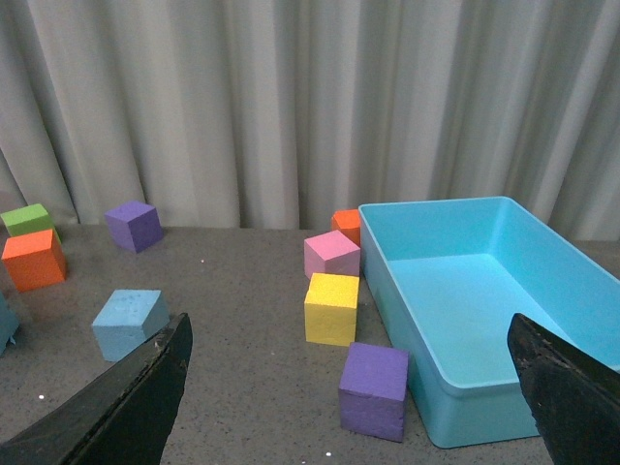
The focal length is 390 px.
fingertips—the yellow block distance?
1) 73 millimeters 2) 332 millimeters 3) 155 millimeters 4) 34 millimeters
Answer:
2
